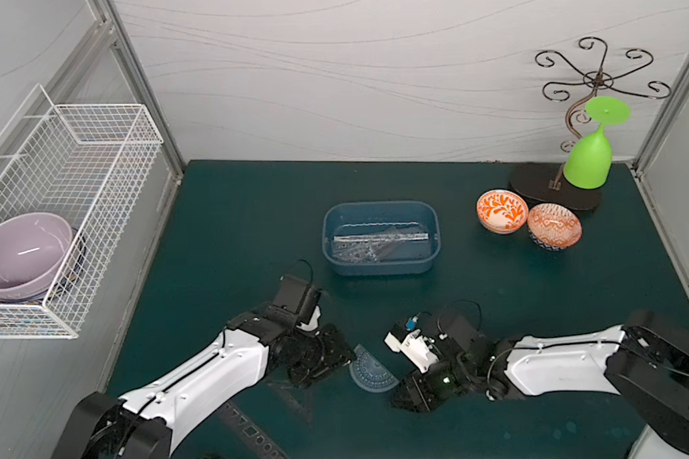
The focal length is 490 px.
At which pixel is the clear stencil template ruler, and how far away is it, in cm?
(369, 248), 106.4 cm
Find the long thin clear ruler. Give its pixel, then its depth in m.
(373, 237), 1.076 m
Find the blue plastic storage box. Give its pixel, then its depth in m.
(360, 237), 1.078 m
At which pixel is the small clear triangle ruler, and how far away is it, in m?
(302, 399), 0.868 m
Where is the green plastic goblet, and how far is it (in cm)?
(589, 161), 92.8 cm
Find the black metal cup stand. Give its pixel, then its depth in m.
(545, 185), 1.173 m
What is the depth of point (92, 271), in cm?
63.6
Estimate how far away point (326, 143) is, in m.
1.206
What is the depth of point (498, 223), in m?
1.101
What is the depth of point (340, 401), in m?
0.869
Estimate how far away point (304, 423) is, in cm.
84.4
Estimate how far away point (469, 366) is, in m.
0.708
